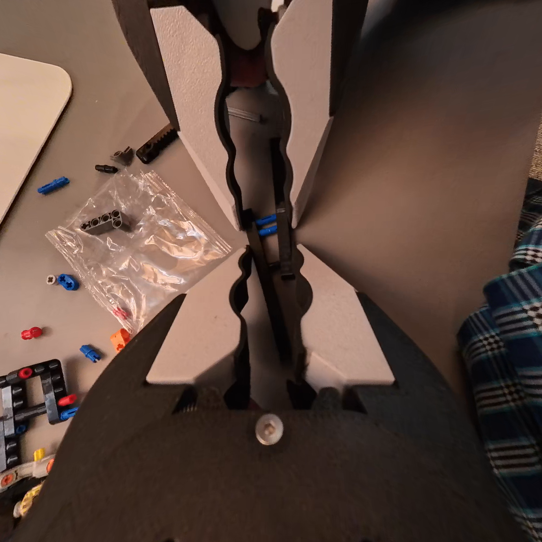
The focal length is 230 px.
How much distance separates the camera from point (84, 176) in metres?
0.183

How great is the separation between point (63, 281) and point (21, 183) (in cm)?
9.8

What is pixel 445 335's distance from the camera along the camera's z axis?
13.4 cm

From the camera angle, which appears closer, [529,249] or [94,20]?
[529,249]

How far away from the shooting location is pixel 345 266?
0.486 ft

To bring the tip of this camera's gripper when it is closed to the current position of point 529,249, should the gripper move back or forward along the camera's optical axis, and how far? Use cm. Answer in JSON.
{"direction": "back", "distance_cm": 6.6}

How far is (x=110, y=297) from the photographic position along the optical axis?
0.518 feet

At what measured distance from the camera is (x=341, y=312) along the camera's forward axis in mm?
84

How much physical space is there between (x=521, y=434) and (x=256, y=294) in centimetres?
13.4

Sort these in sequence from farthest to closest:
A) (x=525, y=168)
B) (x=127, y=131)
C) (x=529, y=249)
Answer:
(x=127, y=131) → (x=525, y=168) → (x=529, y=249)

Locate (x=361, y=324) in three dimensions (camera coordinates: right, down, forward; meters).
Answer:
(0.032, 0.019, 0.079)

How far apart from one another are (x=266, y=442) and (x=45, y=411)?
175mm

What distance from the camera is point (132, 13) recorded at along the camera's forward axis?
0.282ft

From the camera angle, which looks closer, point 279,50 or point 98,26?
point 279,50

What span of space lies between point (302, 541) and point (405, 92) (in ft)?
0.768

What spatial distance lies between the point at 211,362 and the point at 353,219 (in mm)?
128

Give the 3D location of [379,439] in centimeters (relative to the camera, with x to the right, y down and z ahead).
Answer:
(2.3, 3.5, 4.7)

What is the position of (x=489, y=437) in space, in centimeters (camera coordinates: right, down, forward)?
(9.3, 7.1, 9.7)

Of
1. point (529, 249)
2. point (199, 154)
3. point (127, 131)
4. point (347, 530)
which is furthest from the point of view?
point (127, 131)

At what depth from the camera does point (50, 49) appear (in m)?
0.212

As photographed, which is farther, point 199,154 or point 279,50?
point 199,154

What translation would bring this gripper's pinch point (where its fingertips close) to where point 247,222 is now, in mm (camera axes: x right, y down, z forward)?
(-17, -18, 6)

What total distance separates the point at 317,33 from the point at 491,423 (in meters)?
0.177

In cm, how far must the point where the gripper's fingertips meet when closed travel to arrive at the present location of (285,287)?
2.8

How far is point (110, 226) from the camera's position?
0.546ft

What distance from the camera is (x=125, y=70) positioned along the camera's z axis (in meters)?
0.198

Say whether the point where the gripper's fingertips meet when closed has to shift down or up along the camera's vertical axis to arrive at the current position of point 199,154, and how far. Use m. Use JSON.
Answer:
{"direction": "up", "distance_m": 0.044}
